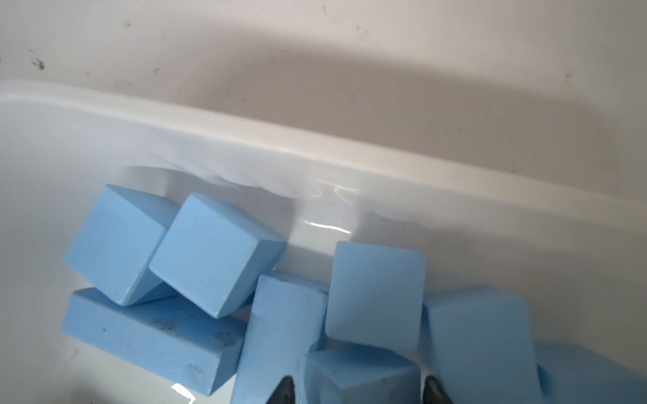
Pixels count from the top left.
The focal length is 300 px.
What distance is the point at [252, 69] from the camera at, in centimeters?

14.7 centimeters

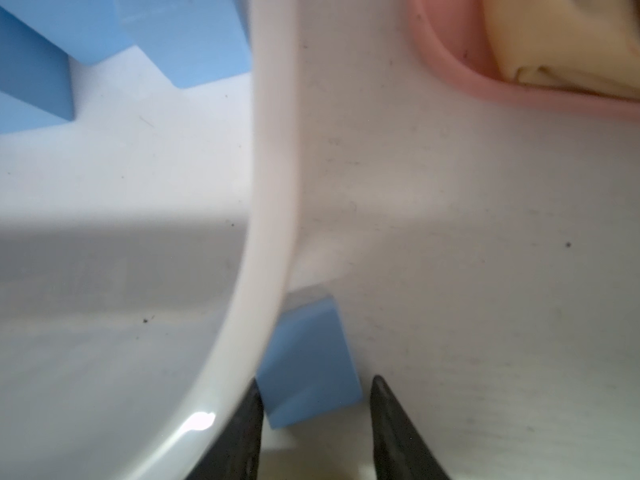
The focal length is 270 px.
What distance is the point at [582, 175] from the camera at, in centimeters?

9.7 centimeters

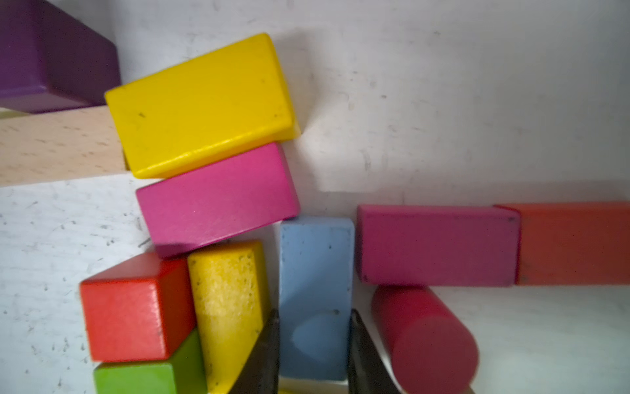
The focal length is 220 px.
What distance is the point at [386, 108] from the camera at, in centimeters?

9.7 centimeters

